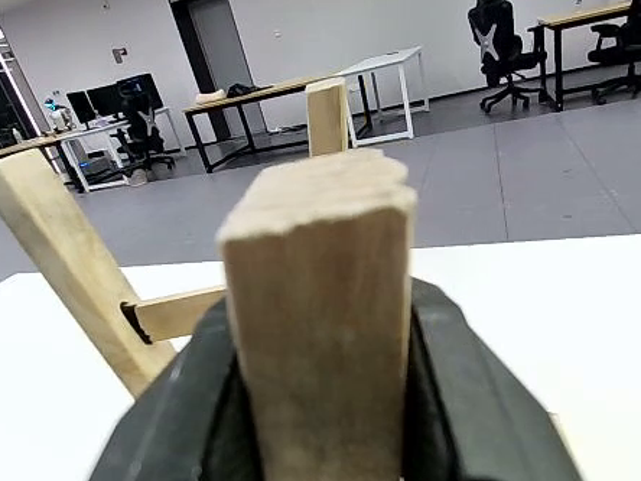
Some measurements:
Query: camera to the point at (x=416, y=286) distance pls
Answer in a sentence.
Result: From the look of it, the point at (x=416, y=286) is 78 millimetres from the camera.
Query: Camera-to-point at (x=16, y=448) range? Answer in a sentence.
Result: The point at (x=16, y=448) sits 382 millimetres from the camera.
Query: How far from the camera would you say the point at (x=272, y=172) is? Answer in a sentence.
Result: From where the picture was taken, the point at (x=272, y=172) is about 80 millimetres away.
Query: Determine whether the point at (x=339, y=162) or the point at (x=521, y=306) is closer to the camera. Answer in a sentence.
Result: Comparing the point at (x=339, y=162) and the point at (x=521, y=306), the smaller distance from the camera belongs to the point at (x=339, y=162).
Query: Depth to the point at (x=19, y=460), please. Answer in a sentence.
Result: Seen from the camera, the point at (x=19, y=460) lies at a depth of 367 millimetres.
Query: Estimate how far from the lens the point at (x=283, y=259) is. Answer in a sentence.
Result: From where the picture was taken, the point at (x=283, y=259) is about 58 millimetres away.
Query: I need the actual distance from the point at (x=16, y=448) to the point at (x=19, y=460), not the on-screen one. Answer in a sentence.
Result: The real-world distance between the point at (x=16, y=448) and the point at (x=19, y=460) is approximately 19 millimetres.
